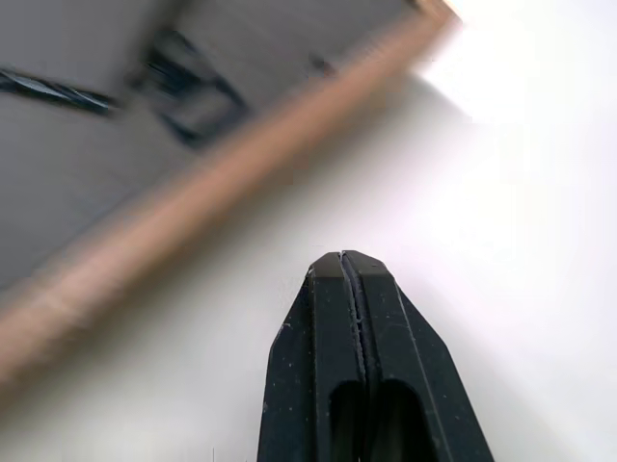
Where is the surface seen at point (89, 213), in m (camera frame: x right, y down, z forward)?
(-0.050, -0.004, 0.089)

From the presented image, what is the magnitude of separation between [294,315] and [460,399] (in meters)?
0.031

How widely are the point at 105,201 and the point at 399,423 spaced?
0.258 feet

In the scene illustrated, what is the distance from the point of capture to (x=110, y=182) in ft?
0.303

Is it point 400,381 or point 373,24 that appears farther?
point 373,24

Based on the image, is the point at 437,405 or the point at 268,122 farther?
the point at 268,122

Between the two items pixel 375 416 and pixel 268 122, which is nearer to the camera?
pixel 375 416

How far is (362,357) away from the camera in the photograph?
6.3 cm

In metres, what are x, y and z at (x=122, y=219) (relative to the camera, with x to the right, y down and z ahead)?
(-0.042, -0.003, 0.088)

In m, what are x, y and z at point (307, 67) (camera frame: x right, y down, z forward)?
(0.001, -0.050, 0.115)

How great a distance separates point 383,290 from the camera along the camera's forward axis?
71mm

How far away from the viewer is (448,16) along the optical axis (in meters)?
0.130

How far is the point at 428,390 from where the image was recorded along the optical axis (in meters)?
0.057

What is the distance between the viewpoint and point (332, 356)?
0.060 m

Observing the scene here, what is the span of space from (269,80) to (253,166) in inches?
1.24

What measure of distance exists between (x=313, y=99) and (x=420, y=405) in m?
0.084

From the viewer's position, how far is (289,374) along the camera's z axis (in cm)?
6.0

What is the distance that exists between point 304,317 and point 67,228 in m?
0.060

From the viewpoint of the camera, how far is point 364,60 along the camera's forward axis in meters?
0.113

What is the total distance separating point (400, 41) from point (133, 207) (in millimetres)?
95

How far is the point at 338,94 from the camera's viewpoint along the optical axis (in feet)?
0.363
